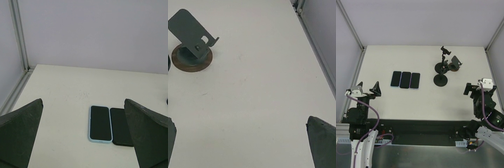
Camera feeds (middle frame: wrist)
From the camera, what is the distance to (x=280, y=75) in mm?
532

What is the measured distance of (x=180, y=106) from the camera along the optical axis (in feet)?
1.461

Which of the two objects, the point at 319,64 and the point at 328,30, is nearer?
the point at 319,64

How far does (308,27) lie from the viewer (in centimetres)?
70.5

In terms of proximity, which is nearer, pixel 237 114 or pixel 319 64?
pixel 237 114

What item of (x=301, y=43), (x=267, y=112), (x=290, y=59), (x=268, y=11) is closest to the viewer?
(x=267, y=112)

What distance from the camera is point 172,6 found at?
634mm

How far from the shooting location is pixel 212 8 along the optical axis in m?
0.652

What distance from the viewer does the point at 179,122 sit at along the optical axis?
0.426 m

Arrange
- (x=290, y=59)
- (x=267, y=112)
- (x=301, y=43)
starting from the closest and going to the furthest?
(x=267, y=112)
(x=290, y=59)
(x=301, y=43)

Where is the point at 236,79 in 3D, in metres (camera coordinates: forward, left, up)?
(0.507, 0.034, 0.010)

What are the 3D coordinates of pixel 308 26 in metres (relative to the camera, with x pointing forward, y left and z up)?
(0.707, -0.172, 0.175)

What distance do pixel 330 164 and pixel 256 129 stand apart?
33.4 cm

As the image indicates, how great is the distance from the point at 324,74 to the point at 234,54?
0.237m

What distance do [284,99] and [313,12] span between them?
0.336m

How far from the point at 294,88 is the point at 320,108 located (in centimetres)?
7.0

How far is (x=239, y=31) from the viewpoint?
0.606 metres

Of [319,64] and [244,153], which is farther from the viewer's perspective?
[319,64]

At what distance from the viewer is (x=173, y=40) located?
1.823 ft

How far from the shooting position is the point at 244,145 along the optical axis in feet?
1.359

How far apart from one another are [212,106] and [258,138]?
0.113m

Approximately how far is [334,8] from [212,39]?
0.320 metres

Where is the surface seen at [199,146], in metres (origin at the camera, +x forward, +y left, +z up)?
(0.401, 0.095, -0.112)
